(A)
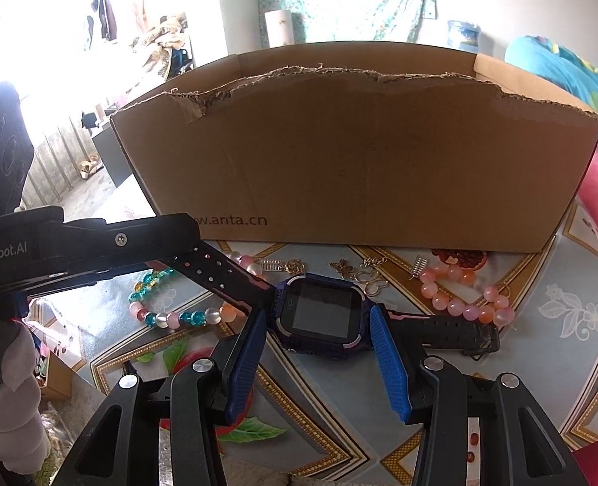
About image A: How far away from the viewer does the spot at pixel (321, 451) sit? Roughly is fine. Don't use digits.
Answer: nine centimetres
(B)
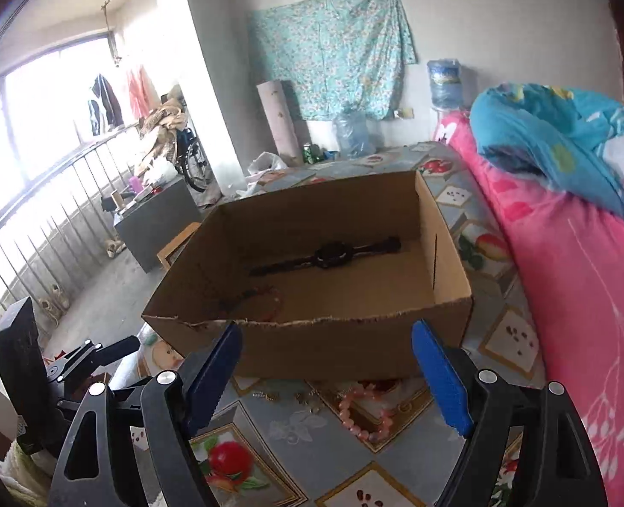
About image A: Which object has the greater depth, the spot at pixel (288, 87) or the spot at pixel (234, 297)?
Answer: the spot at pixel (234, 297)
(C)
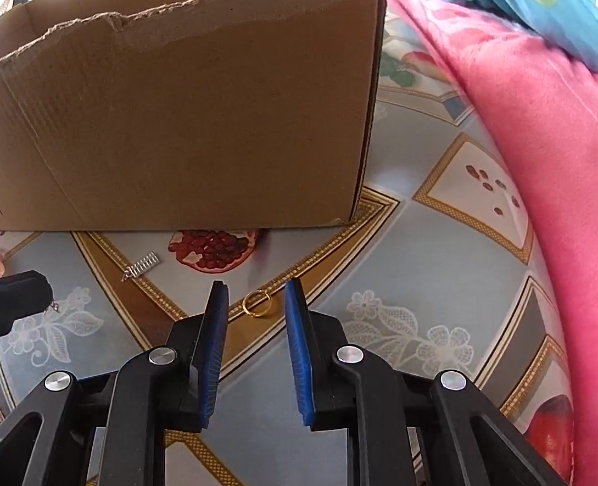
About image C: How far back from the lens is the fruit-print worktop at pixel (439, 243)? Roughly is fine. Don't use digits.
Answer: sixteen centimetres
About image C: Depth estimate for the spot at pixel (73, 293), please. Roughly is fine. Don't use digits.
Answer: fifteen centimetres
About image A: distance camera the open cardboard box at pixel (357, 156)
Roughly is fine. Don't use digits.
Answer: twelve centimetres
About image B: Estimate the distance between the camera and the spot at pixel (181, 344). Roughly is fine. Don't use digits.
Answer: twenty-four centimetres
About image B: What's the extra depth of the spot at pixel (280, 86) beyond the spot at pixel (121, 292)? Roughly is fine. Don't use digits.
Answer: thirty-eight centimetres
